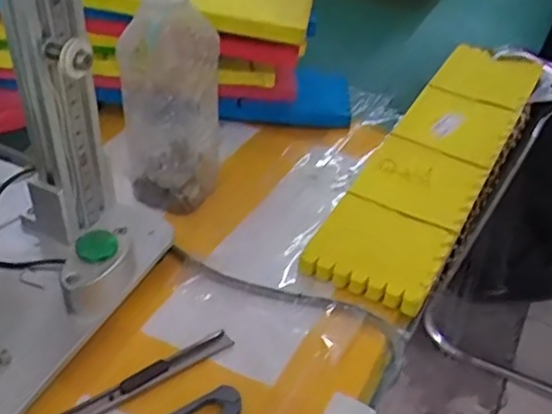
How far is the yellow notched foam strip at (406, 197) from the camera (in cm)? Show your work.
Endpoints: (483, 50), (355, 295)
Physical size: about 20.3 cm
Apparent size = sqrt((483 - 355)^2 + (295 - 50)^2) = 276 px
Focal length: about 680 px
Distance from the camera = focal length * physical size / apparent size = 680 * 20.3 / 276 = 50.0 cm
